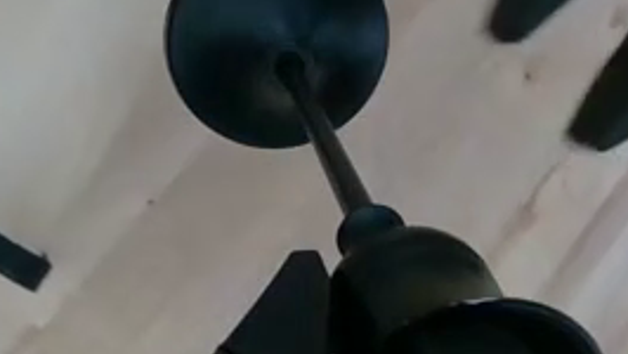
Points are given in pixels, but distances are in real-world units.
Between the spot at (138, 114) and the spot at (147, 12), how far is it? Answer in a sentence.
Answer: Going straight from the spot at (147, 12) to the spot at (138, 114) covers 14.9 cm.
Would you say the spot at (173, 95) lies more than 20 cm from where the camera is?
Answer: yes
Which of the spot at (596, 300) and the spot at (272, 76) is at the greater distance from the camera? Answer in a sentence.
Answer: Of the spot at (596, 300) and the spot at (272, 76), the one farther from the camera is the spot at (596, 300).
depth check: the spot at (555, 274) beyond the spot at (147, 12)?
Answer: yes
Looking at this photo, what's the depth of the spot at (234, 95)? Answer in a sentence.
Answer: From the viewpoint of this photo, the spot at (234, 95) is 17.0 cm away.
